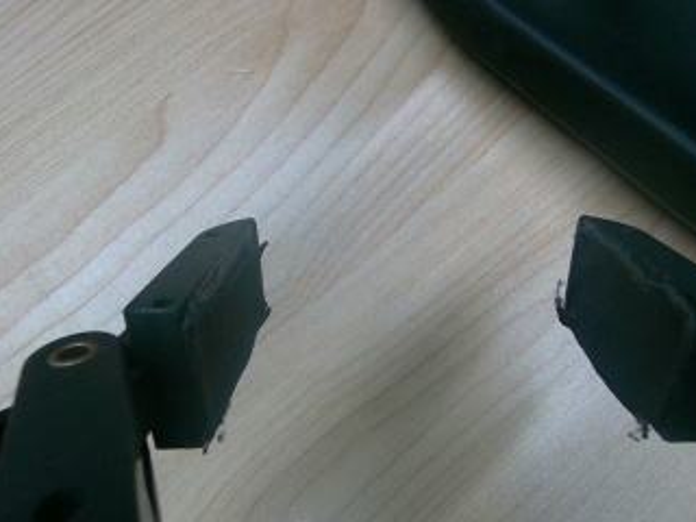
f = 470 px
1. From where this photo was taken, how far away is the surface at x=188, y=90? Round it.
The camera is 0.16m from the surface at x=188, y=90.
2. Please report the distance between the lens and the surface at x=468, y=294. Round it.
Maybe 0.14m.
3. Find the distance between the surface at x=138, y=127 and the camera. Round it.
Somewhere near 0.16m.
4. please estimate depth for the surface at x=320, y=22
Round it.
Roughly 0.16m.
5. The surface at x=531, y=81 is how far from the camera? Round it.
0.13m from the camera.
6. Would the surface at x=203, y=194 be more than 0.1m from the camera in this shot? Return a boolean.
True
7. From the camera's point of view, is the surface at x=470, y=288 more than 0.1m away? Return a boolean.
True
